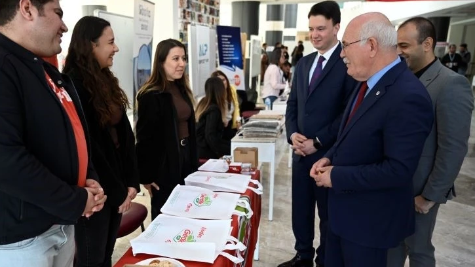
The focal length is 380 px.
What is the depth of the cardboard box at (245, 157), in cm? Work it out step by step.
Edge pixels: (232, 156), (258, 156)
True size ≈ 16.7 cm
Size in pixels = 258 - 232 = 26 px
Distance from the camera = focal length · true size / size in pixels = 380 · 16.7 / 26 = 244.1 cm
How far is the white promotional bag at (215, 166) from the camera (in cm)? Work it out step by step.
Edge pixels: (199, 166), (228, 168)
True size ≈ 17.9 cm
Size in pixels = √((228 - 199)² + (168 - 166)²) = 29 px
Distance from the camera = focal length · true size / size in pixels = 380 · 17.9 / 29 = 234.6 cm
